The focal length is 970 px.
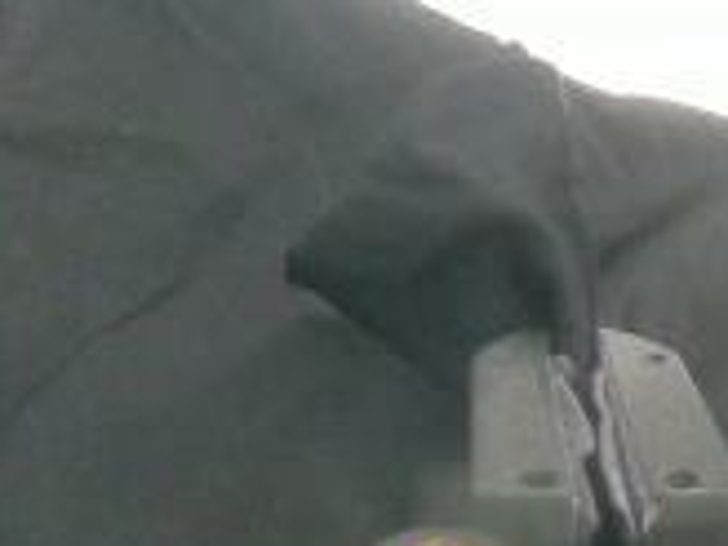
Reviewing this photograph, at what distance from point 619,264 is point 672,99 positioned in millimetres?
70

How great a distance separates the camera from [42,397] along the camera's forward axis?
5.38 inches

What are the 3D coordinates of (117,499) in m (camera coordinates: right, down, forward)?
(-0.032, 0.030, 0.130)

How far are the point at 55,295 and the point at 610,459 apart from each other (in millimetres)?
97

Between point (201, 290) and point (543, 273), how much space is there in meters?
0.07

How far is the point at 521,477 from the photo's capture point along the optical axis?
0.08 m

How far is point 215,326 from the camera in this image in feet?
0.55

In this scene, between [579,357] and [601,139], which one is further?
[601,139]

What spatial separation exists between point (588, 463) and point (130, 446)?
0.07 metres

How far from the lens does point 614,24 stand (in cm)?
29.0

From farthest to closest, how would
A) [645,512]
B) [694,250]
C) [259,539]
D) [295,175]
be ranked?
[694,250] → [295,175] → [259,539] → [645,512]

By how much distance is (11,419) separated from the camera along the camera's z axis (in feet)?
0.43

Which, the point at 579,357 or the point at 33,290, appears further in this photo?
the point at 33,290

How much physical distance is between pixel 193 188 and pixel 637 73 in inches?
6.05

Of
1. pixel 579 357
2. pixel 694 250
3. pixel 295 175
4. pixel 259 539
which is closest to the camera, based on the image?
pixel 579 357

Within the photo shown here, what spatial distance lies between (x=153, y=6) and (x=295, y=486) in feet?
0.35

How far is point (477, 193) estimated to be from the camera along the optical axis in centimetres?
12.0

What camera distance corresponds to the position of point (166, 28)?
20.0cm

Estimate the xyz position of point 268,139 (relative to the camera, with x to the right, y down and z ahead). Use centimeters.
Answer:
(-1.8, -2.5, 19.3)

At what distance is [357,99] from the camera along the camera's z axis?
0.668 ft

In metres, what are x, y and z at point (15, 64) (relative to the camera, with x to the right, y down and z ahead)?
(-0.061, -0.036, 0.182)

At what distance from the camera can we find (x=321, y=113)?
20.0 cm
